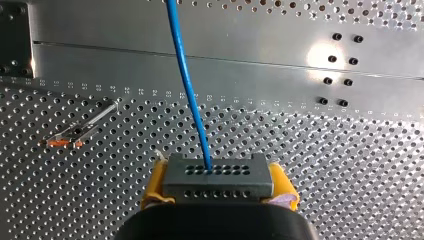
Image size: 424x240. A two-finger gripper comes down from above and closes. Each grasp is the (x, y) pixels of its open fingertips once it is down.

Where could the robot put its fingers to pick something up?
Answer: [[75, 119], [79, 147]]

